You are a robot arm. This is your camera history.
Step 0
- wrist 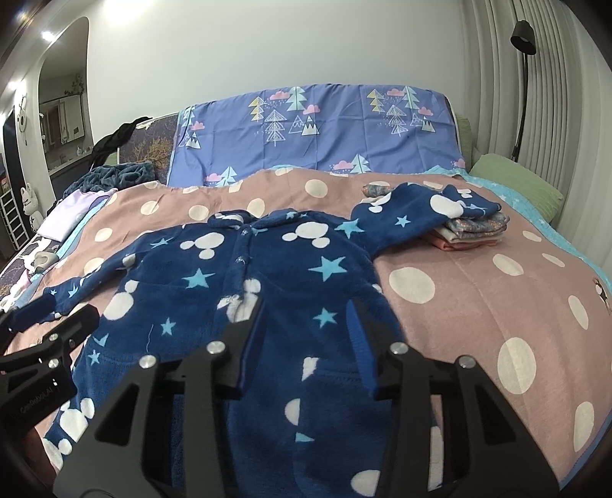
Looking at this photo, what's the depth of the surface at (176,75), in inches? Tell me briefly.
That's 38.4 in.
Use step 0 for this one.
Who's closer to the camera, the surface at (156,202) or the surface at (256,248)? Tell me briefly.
The surface at (256,248) is the nearer one.
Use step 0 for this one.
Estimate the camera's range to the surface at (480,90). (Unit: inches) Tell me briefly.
Close to 35.4 in.
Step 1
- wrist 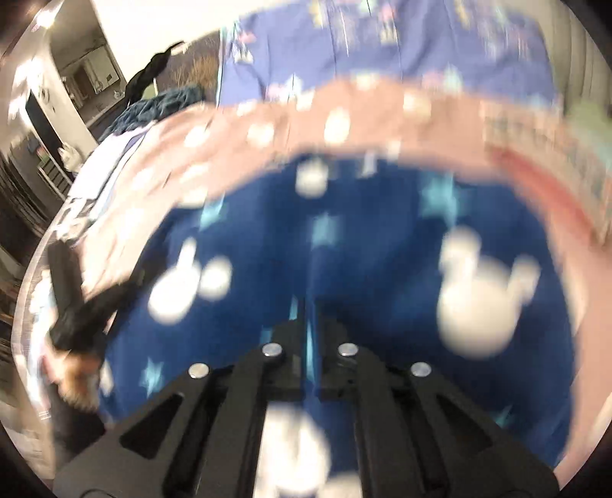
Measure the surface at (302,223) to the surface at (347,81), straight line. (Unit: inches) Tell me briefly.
Roughly 21.1 in.
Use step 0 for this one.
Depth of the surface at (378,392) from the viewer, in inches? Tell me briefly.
Approximately 2.5 in.
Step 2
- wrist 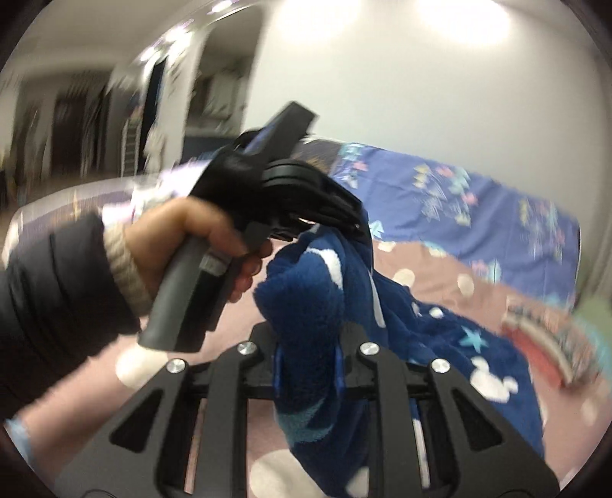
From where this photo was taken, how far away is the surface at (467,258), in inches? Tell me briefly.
33.5 in, roughly.
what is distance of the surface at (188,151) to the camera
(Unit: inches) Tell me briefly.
Somewhere near 104.6 in.
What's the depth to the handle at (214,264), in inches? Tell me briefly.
Looks like 5.1 in.
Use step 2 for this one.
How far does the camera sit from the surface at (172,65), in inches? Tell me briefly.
The depth is 88.1 in.
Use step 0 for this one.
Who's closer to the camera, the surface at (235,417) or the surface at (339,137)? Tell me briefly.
Should be the surface at (235,417).
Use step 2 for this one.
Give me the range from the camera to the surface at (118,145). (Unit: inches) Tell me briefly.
Looks like 112.1 in.
